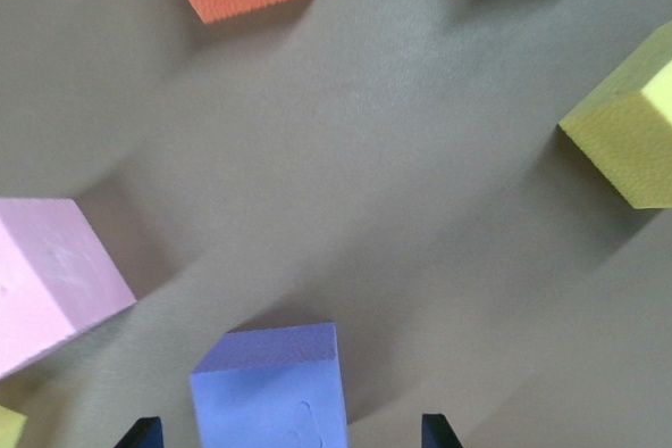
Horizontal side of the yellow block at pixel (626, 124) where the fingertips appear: left
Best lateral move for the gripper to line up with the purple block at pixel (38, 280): left.
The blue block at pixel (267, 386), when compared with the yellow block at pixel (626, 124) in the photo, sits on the left.
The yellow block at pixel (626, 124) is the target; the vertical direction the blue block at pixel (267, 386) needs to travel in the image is up.
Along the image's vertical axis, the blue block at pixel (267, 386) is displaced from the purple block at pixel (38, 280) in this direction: down.
